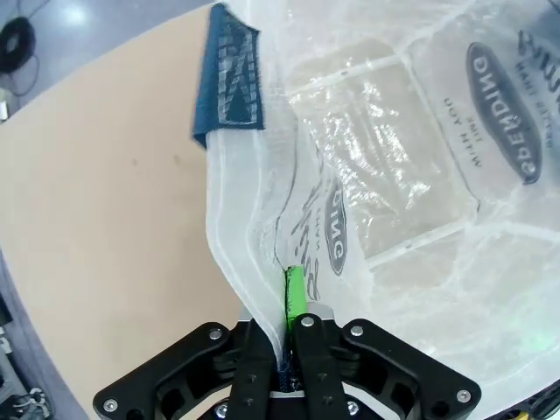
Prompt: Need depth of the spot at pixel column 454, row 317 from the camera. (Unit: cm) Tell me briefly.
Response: Maybe 32.7 centimeters.

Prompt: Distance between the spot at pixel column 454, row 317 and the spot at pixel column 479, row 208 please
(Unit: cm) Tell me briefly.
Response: Approximately 13.9 centimeters.

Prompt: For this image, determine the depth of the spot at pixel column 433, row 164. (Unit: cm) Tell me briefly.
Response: 35.6 centimeters, roughly.

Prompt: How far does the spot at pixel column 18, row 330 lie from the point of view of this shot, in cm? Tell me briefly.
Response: About 135.5 centimeters.

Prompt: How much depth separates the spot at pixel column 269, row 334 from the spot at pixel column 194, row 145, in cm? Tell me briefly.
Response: The spot at pixel column 194, row 145 is 27.5 centimeters farther back.

